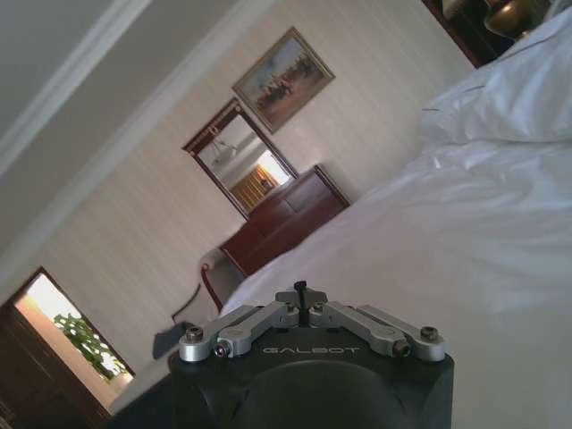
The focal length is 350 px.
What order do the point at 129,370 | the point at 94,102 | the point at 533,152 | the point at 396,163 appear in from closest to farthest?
1. the point at 533,152
2. the point at 94,102
3. the point at 396,163
4. the point at 129,370

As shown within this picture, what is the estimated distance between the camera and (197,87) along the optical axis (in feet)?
11.32

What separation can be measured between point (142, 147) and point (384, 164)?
2.46 metres

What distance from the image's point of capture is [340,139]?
3.31m

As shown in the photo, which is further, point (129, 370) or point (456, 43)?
point (129, 370)

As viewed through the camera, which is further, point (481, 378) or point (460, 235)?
point (460, 235)

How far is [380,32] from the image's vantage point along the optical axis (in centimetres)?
308.7

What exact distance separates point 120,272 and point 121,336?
31.16 inches

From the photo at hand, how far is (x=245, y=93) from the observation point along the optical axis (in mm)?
3375

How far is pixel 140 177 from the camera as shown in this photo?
3.71 metres

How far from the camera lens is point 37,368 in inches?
162.92

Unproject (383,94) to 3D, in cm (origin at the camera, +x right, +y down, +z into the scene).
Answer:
(91.9, -112.5, 317.6)

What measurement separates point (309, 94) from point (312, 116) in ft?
0.67

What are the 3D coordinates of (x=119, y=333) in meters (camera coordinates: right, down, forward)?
(-1.913, 1.358, 4.086)

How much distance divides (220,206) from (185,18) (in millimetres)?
1716

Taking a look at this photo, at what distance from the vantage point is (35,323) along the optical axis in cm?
440.9

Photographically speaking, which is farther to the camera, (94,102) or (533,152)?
(94,102)

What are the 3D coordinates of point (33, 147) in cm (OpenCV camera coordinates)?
(-201.8, -56.9, 281.5)

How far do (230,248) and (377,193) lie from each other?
6.973 feet

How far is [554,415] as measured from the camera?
0.20 metres

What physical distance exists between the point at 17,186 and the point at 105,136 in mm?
886

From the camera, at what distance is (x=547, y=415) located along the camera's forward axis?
207 mm

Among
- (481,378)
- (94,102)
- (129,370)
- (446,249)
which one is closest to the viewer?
(481,378)
